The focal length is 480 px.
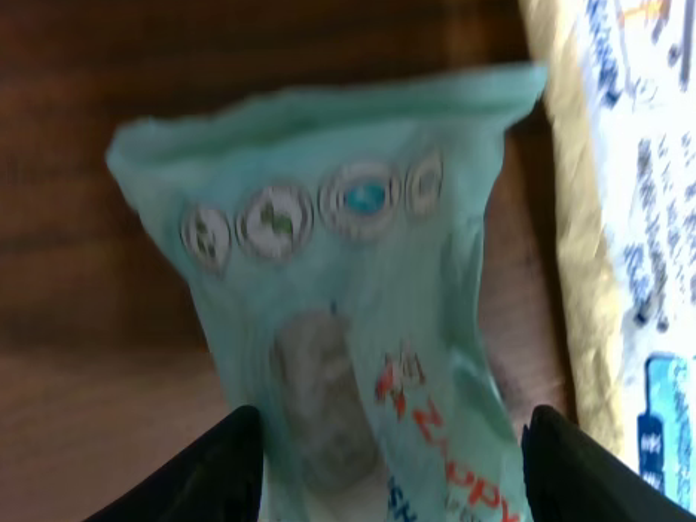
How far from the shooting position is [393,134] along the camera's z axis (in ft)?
0.319

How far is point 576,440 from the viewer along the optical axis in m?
0.073

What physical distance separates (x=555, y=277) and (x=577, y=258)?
0.028 m

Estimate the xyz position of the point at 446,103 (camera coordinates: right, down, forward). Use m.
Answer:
(0.021, -0.033, 0.101)

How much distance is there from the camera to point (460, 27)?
108 millimetres

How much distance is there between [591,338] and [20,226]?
12.4 cm

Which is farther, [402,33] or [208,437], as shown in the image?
[402,33]

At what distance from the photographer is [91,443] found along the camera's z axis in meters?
0.120

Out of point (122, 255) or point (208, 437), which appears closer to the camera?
point (208, 437)

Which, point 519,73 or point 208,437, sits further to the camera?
point 519,73

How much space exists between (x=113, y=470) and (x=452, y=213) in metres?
0.102

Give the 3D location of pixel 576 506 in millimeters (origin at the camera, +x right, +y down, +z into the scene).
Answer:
(33, 36, 67)

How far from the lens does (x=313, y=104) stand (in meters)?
0.104

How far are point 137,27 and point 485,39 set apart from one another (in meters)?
0.075

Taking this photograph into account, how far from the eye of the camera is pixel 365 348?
9.4 centimetres

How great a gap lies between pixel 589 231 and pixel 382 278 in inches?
1.61

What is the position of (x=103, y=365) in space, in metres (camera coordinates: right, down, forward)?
(-0.056, 0.024, 0.116)

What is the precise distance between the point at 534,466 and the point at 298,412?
45 mm

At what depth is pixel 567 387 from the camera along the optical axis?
0.417 feet

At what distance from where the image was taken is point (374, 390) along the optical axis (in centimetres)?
9.4

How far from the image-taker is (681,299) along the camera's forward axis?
0.281ft
